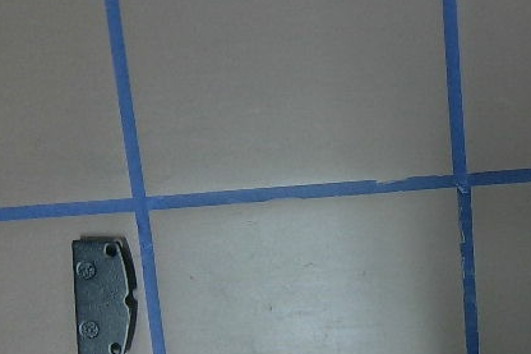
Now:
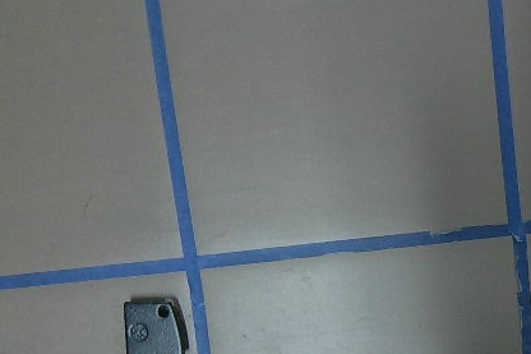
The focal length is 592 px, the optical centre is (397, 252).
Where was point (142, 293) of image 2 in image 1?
[90, 232]
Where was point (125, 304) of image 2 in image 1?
[74, 242]
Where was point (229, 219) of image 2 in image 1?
[177, 161]
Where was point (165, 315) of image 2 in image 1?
[113, 254]
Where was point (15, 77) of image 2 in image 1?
out of view
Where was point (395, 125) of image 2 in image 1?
[344, 73]
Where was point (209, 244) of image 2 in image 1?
[158, 186]
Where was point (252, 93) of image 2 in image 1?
[202, 35]
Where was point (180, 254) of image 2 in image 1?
[129, 195]
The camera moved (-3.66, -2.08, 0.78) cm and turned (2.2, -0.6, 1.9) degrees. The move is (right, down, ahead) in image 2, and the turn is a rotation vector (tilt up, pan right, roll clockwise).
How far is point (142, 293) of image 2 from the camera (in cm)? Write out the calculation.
Same point in image 1: (90, 232)
Lens distortion: small
With the camera's turn undone = (90, 232) rotated by (-2.2, 0.6, -1.9) degrees = (98, 265)
Parallax in x = 98 − 142 = -44 px
Pixels from centre = 98 − 397 = -299 px
Depth = (focal length × move right − pixels from centre × move ahead) / parallax = (592 × (-3.66) − (-299) × 0.78) / (-44) = (-2166.72 − (-233.22)) / (-44) = -1933.5 / (-44) = 43.9 cm
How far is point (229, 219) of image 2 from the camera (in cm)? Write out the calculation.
Same point in image 1: (177, 161)
Lens distortion: small
With the camera's turn undone = (177, 161) rotated by (-2.2, 0.6, -1.9) degrees = (183, 192)
Parallax in x = 183 − 229 = -46 px
Pixels from centre = 183 − 397 = -214 px
Depth = (focal length × move right − pixels from centre × move ahead) / parallax = (592 × (-3.66) − (-214) × 0.78) / (-46) = (-2166.72 − (-166.92)) / (-46) = -1999.8 / (-46) = 43.5 cm
